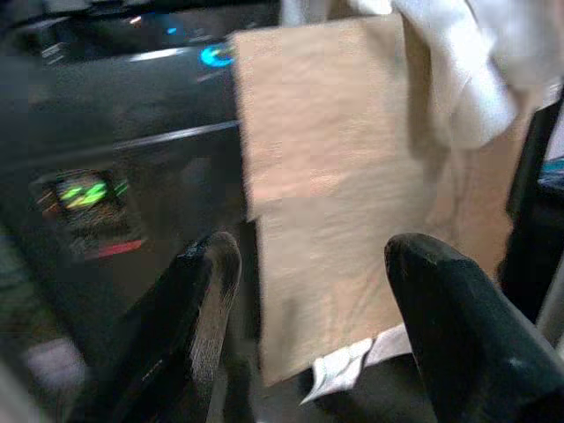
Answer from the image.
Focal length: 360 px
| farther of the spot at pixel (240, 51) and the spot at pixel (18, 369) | The spot at pixel (18, 369) |
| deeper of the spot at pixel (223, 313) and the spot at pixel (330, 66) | The spot at pixel (330, 66) |
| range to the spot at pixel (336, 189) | 25.4 centimeters |
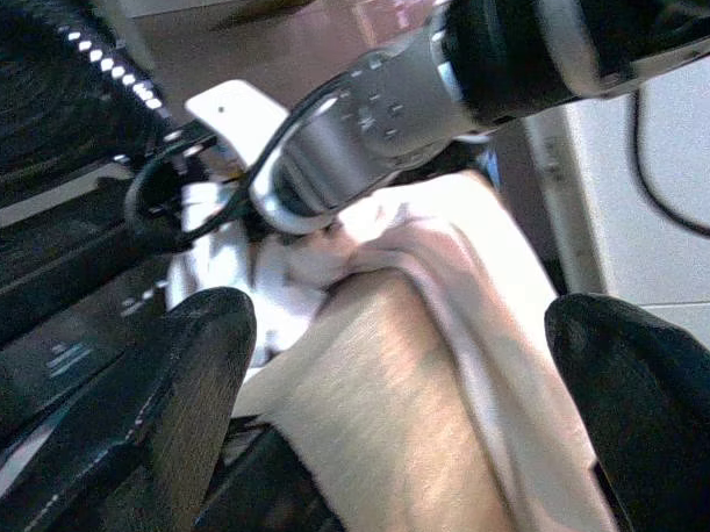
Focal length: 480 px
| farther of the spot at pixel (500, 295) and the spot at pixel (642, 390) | The spot at pixel (500, 295) |
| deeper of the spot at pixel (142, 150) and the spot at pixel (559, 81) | The spot at pixel (142, 150) |
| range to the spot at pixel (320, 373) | 23.7 centimeters |
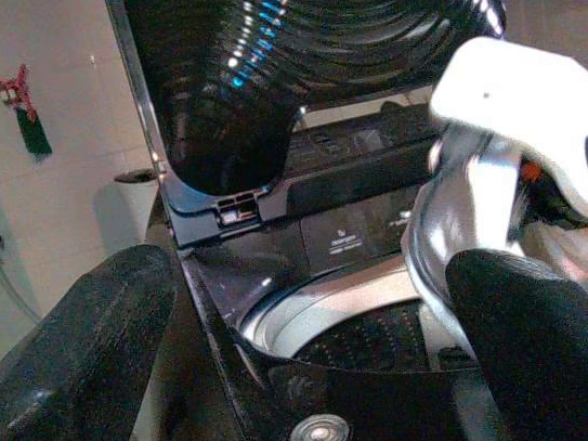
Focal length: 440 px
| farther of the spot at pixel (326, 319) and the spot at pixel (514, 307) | The spot at pixel (326, 319) |
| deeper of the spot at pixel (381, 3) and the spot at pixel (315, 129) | The spot at pixel (315, 129) |
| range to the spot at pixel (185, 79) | 45.0 centimeters |
